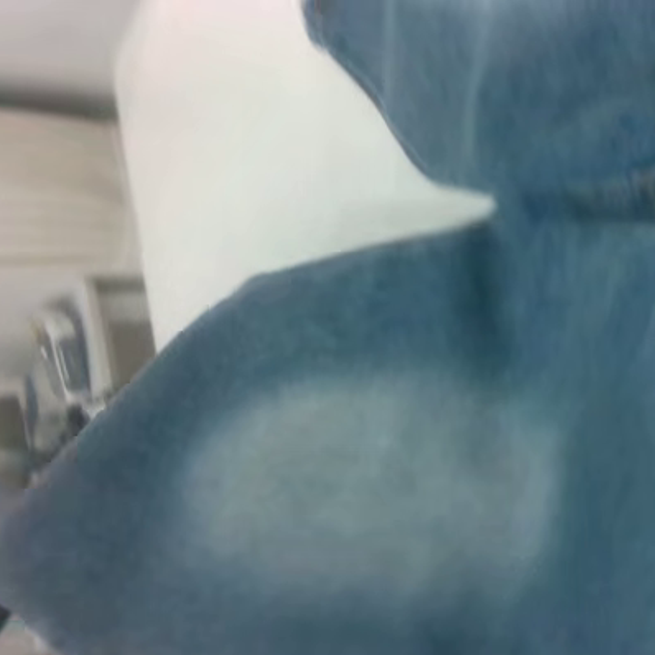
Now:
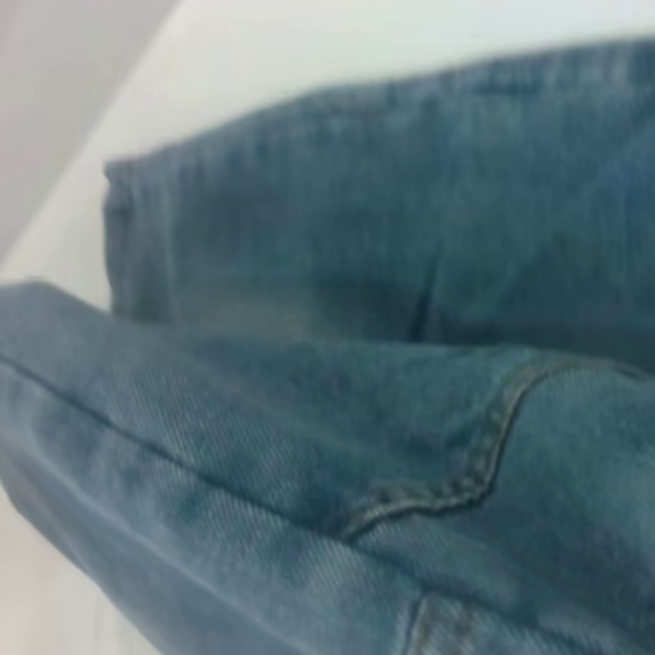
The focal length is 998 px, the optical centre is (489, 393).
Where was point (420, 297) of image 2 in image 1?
out of view
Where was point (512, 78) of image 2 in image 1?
out of view
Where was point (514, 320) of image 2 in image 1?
out of view
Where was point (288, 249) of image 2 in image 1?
out of view
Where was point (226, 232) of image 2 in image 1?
out of view
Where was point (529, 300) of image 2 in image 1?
out of view
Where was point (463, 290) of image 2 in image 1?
out of view
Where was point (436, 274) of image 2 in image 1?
out of view
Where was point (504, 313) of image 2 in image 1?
out of view
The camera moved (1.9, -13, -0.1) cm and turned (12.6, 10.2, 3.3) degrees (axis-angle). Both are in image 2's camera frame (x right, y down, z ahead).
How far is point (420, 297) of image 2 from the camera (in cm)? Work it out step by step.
In image 1: out of view, so can't triangulate
Estimated depth: about 31.3 cm
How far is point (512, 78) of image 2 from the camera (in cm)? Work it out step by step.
In image 1: out of view, so can't triangulate
Estimated depth: about 29.0 cm
